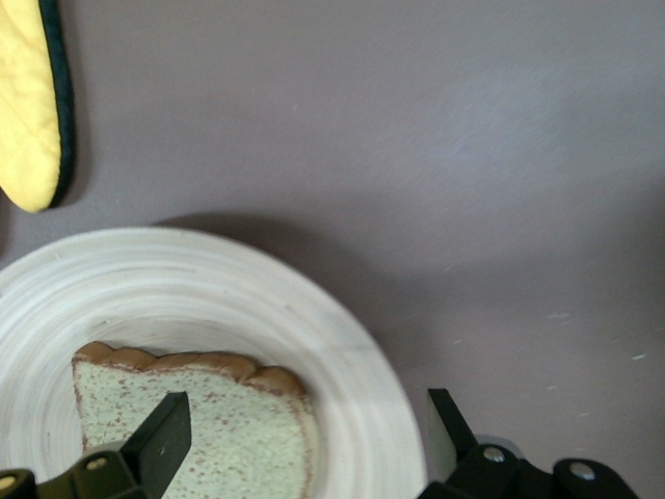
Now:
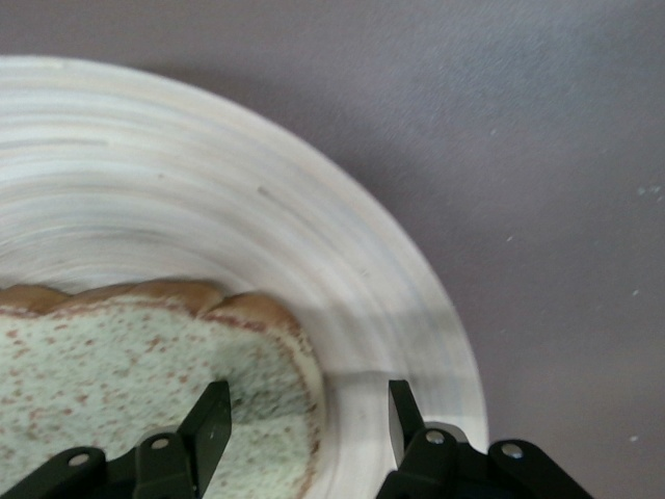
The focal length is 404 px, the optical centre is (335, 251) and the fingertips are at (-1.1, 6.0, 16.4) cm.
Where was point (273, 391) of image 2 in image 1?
[283, 436]
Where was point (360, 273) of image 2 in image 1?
[346, 363]
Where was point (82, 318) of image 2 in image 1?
[166, 376]
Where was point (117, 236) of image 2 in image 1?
[192, 323]
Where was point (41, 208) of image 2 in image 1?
[148, 302]
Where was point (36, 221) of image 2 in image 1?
[144, 310]
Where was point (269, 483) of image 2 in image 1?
out of view
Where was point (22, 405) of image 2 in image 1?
[119, 429]
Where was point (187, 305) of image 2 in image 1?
[233, 374]
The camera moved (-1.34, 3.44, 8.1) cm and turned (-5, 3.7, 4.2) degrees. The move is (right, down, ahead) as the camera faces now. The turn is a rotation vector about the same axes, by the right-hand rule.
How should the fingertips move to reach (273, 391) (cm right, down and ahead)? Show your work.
Match in image 1: (283, 436)
Lens distortion: small
Corrected for the turn = (283, 436) rotated by (5, -3.7, -4.2) degrees = (271, 400)
Parallax in y = 400 - 391 = 9 px, too small to triangulate
Depth: about 15.7 cm
Right of the camera = (x - centre x) * depth / focal length = (273 - 335) * 15.7 / 404 = -2.4 cm
Down from the camera = (y - centre y) * depth / focal length = (391 - 251) * 15.7 / 404 = 5.4 cm
Offset = (right, down, depth) - fingertips = (-2.4, 5.4, 15.7) - (-1.1, 6.0, 16.4) = (-1.3, -0.6, -0.7) cm
Between the fingers? yes
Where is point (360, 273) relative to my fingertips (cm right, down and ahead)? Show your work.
Match in image 1: (346, 363)
Lens distortion: small
Corrected for the turn = (346, 363) rotated by (5, -3.7, -4.2) degrees = (327, 326)
Parallax in y = 326 - 273 = 53 px
Pixels from centre = 326 - 251 = 75 px
Depth = (focal length * move down - pixels from centre * move ahead) / parallax = (404 * 3.44 - 75 * 8.1) / 53 = (1389.76 - 607.5) / 53 = 782.26 / 53 = 14.8 cm
Right of the camera = (x - centre x) * depth / focal length = (360 - 335) * 14.8 / 404 = 0.9 cm
Down from the camera = (y - centre y) * depth / focal length = (273 - 251) * 14.8 / 404 = 0.8 cm
Offset = (right, down, depth) - fingertips = (0.9, 0.8, 14.8) - (-1.1, 6.0, 16.4) = (2.0, -5.2, -1.6) cm
Between the fingers? no
